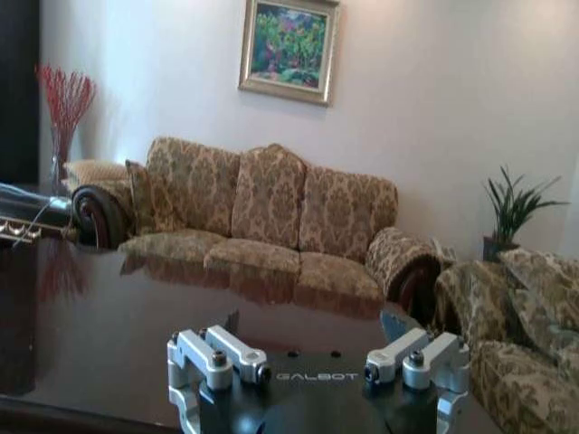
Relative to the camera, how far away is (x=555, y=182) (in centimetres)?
257.9

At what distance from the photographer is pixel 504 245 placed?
2321 mm

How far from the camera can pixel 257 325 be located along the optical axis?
3.252 feet

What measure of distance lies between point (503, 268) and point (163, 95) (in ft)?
8.924

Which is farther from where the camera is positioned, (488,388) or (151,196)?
(151,196)

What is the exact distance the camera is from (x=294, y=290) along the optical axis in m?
1.348

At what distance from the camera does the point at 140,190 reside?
1954mm

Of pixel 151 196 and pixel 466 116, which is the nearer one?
pixel 151 196

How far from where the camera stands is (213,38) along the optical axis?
8.461 feet

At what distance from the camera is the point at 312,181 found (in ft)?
7.784

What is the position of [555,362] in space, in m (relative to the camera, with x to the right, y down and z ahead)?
(1.070, 0.432, 1.190)

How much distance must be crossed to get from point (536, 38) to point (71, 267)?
11.475 feet

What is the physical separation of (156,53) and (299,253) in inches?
73.03

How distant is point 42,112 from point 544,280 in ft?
12.433

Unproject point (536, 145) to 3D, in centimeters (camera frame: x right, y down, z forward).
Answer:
(214.6, -49.9, 256.0)

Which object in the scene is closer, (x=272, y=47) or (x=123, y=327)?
(x=123, y=327)

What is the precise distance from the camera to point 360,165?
2.629 meters

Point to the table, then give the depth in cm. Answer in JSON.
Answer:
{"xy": [118, 334], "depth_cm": 80.7}
